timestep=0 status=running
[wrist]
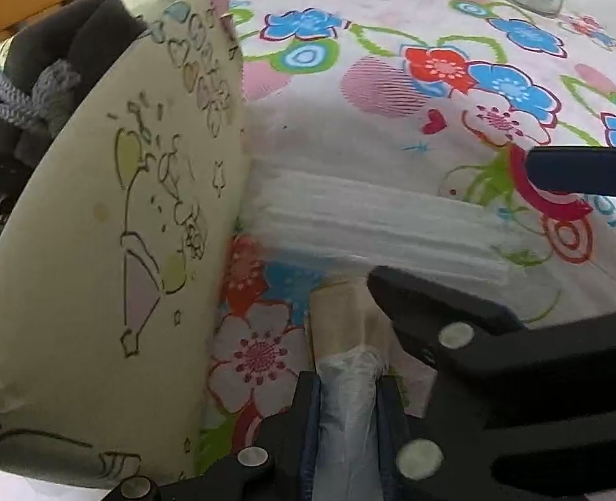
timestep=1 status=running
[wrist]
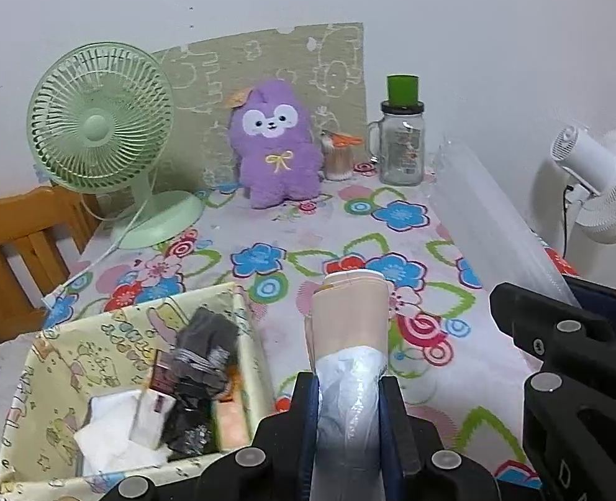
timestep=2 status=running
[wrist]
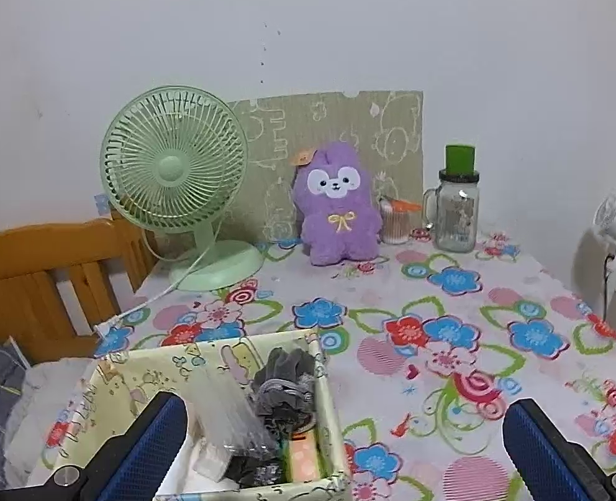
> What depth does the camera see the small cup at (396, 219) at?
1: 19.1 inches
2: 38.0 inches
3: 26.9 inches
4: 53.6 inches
3
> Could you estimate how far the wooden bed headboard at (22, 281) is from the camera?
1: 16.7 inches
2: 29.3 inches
2
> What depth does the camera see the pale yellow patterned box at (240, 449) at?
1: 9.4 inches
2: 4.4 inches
1
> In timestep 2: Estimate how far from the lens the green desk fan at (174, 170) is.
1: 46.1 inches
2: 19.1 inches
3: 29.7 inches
2
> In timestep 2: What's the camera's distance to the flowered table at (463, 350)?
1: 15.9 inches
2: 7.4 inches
1
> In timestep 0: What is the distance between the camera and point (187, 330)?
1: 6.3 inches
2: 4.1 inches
2
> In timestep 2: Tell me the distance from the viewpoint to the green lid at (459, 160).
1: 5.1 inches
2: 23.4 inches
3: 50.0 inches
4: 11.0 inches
2
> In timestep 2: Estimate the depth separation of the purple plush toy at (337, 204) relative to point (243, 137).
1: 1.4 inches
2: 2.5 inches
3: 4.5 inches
3
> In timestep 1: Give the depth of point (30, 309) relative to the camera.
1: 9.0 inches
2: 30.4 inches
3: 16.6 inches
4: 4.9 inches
2
